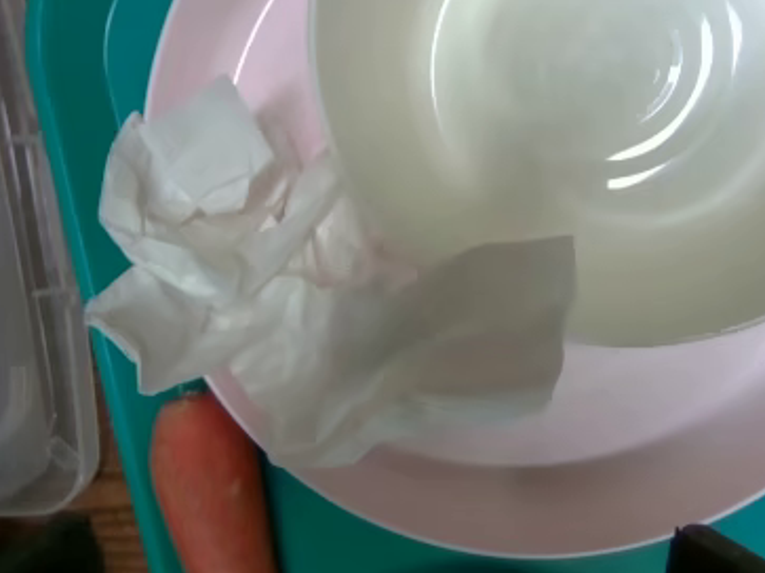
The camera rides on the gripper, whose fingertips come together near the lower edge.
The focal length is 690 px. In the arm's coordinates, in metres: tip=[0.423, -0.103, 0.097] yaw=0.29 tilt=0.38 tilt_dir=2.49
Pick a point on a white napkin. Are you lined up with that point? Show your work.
White napkin: at (380, 352)
Spot straight below the gripper: (428, 453)
Error right in the image ≈ -0.010 m
Error up in the image ≈ 0.021 m
Image right, in the arm's axes = (cos(yaw), sin(yaw)) = (cos(0.29), sin(0.29)) = (0.958, 0.286)
Image up, in the arm's axes = (-sin(yaw), cos(yaw)) = (-0.286, 0.958)
Move = error right × image right + error up × image up = -0.010 × (0.958, 0.286) + 0.021 × (-0.286, 0.958) = (-0.016, 0.017) m
New position = tip + move = (0.423, -0.103) + (-0.016, 0.017) = (0.407, -0.086) m
Length of the move = √((-0.016)² + 0.017²) = 0.023 m
Lined up (within 0.02 m)? 0.023 ≥ 0.02, so no
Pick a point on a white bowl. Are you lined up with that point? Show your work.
White bowl: at (704, 97)
Spot straight below the gripper: (428, 453)
Error right in the image ≈ 0.056 m
Error up in the image ≈ 0.074 m
Image right, in the arm's axes = (cos(yaw), sin(yaw)) = (cos(0.29), sin(0.29)) = (0.958, 0.286)
Image up, in the arm's axes = (-sin(yaw), cos(yaw)) = (-0.286, 0.958)
Move = error right × image right + error up × image up = 0.056 × (0.958, 0.286) + 0.074 × (-0.286, 0.958) = (0.032, 0.087) m
New position = tip + move = (0.423, -0.103) + (0.032, 0.087) = (0.455, -0.016) m
Length of the move = √(0.032² + 0.087²) = 0.093 m
Lined up (within 0.02 m)? 0.093 ≥ 0.02, so no
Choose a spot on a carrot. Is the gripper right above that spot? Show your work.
Carrot: at (203, 456)
Spot straight below the gripper: (428, 453)
Error right in the image ≈ -0.069 m
Error up in the image ≈ -0.020 m
Image right, in the arm's axes = (cos(yaw), sin(yaw)) = (cos(0.29), sin(0.29)) = (0.958, 0.286)
Image up, in the arm's axes = (-sin(yaw), cos(yaw)) = (-0.286, 0.958)
Move = error right × image right + error up × image up = -0.069 × (0.958, 0.286) + (-0.020) × (-0.286, 0.958) = (-0.060, -0.039) m
New position = tip + move = (0.423, -0.103) + (-0.060, -0.039) = (0.363, -0.142) m
Length of the move = √((-0.060)² + (-0.039)²) = 0.072 m
Lined up (within 0.02 m)? 0.072 ≥ 0.02, so no
